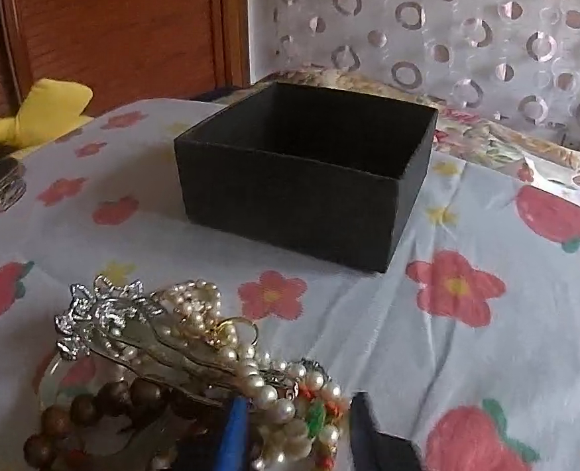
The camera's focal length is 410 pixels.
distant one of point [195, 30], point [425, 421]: point [195, 30]
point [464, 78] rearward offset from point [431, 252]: 61.2 inches
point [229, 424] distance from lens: 3.6 inches
